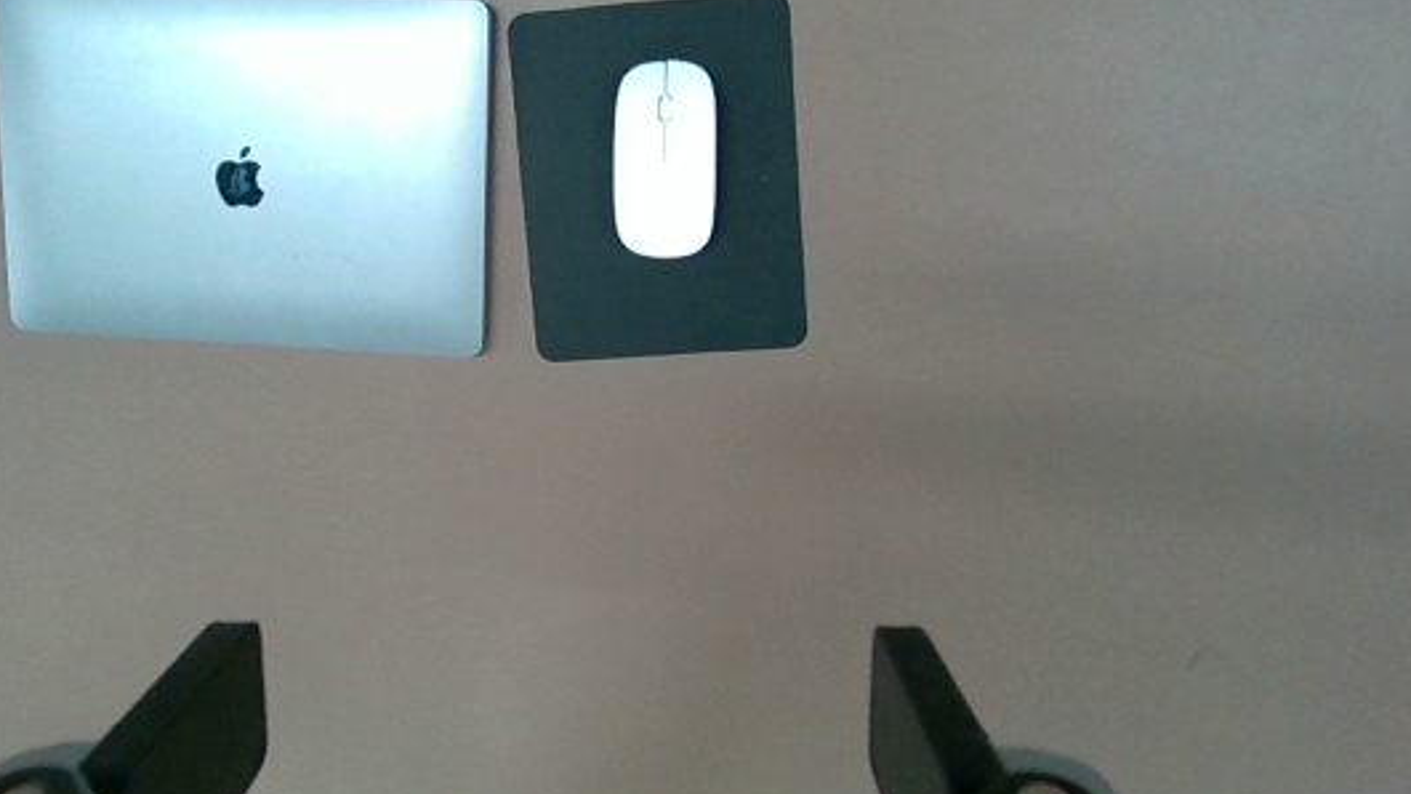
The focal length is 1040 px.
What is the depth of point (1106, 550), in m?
0.630
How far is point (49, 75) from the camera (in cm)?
62.6
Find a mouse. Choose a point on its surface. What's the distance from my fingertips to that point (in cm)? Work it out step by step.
Where the fingertips would meet: at (566, 679), depth: about 16.4 cm
Mouse: at (664, 161), depth: about 59.5 cm
Ahead = object depth - fingertip depth = 59.5 - 16.4 = 43.1 cm
Right of the fingertips: about 2.9 cm
Down from the fingertips: about -13.5 cm
Total distance = sqrt(ahead^2 + right^2 + down^2) = sqrt(43.1^2 + 2.9^2 + (-13.5)^2) = 45.3 cm
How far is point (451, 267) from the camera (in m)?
0.623
